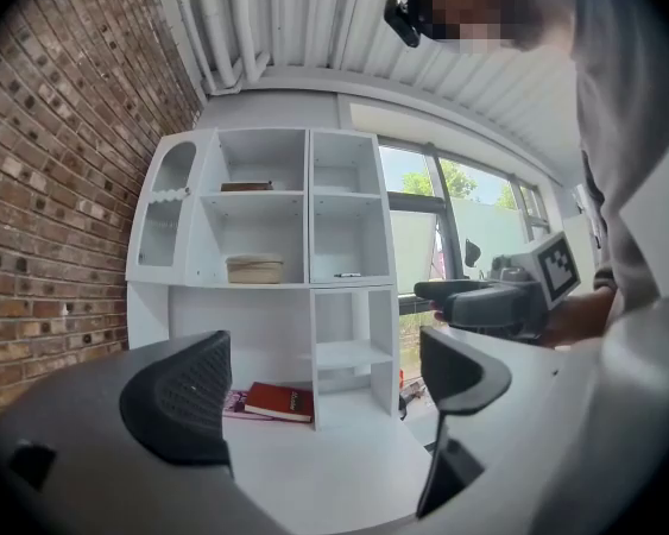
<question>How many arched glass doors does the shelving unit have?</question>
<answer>The shelving unit has one arched glass door.</answer>
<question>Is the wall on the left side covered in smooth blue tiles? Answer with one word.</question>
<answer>No</answer>
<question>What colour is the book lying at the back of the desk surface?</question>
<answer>The book is red.</answer>
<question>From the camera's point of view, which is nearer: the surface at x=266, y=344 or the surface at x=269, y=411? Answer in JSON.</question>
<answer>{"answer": "surface at x=269, y=411"}</answer>
